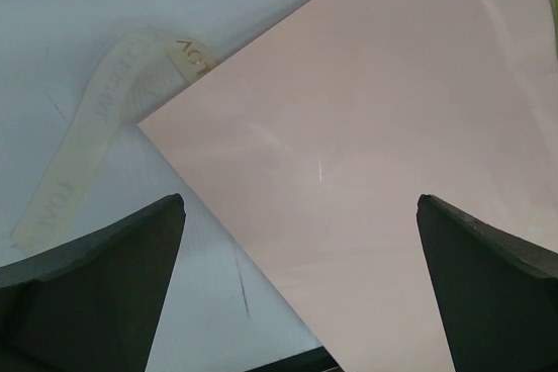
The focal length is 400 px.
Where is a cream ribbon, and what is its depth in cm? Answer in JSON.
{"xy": [97, 135], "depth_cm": 25.2}
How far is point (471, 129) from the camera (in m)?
0.331
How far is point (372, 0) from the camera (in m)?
0.291
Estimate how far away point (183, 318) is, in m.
0.284
